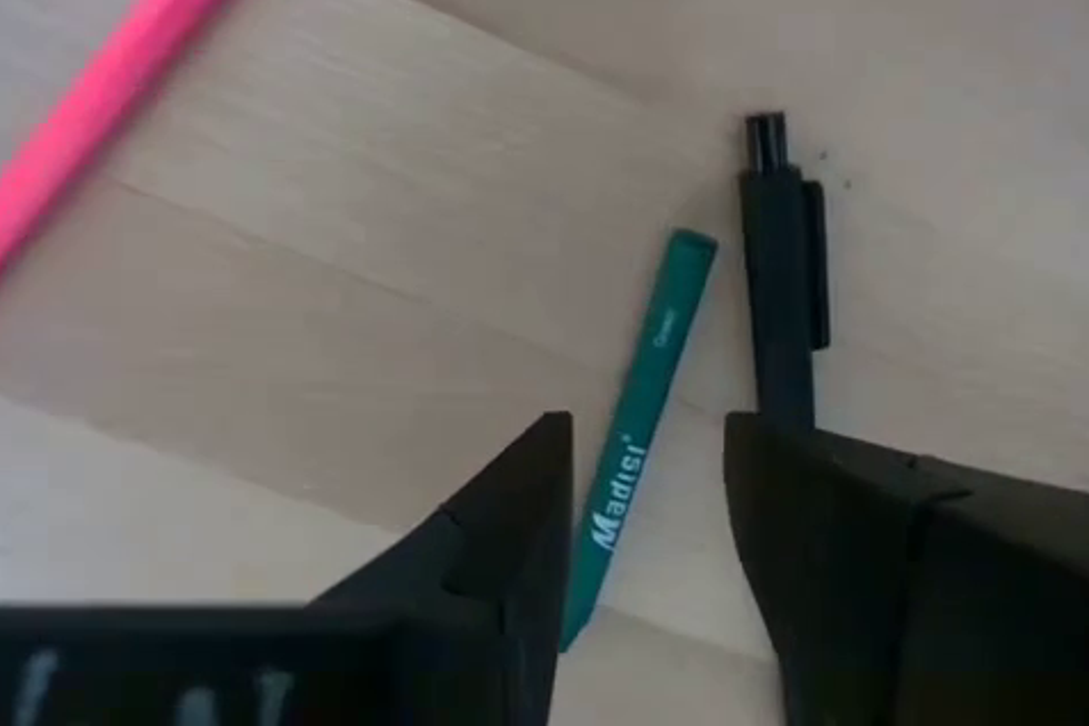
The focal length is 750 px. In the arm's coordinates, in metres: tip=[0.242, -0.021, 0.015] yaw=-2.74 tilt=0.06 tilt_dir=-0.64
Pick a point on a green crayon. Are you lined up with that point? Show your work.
Green crayon: at (628, 466)
Going straight down, the gripper lands at: (653, 370)
Offset right in the picture ~ -0.004 m
Offset up in the picture ~ -0.019 m
Picture right, in the arm's axes = (cos(yaw), sin(yaw)) = (cos(-2.74), sin(-2.74)) = (-0.920, -0.391)
Picture up, in the arm's axes = (-sin(yaw), cos(yaw)) = (0.391, -0.920)
Move = offset right * picture right + offset up * picture up = -0.004 * (-0.920, -0.391) + (-0.019) * (0.391, -0.920) = (-0.004, 0.019) m
Goal = tip + move = (0.242, -0.021) + (-0.004, 0.019) = (0.238, -0.002) m
Distance to move = sqrt((-0.004)**2 + 0.019**2) = 0.019 m
Lined up (within 0.02 m)? 0.019 < 0.02, so yes
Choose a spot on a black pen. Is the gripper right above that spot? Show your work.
Black pen: at (786, 270)
Going straight down, the gripper lands at: (653, 370)
Offset right in the picture ~ 0.023 m
Offset up in the picture ~ 0.019 m
Picture right, in the arm's axes = (cos(yaw), sin(yaw)) = (cos(-2.74), sin(-2.74)) = (-0.920, -0.391)
Picture up, in the arm's axes = (-sin(yaw), cos(yaw)) = (0.391, -0.920)
Move = offset right * picture right + offset up * picture up = 0.023 * (-0.920, -0.391) + 0.019 * (0.391, -0.920) = (-0.014, -0.026) m
Goal = tip + move = (0.242, -0.021) + (-0.014, -0.026) = (0.228, -0.047) m
Distance to move = sqrt((-0.014)**2 + (-0.026)**2) = 0.030 m
Lined up (within 0.02 m)? 0.030 >= 0.02, so no
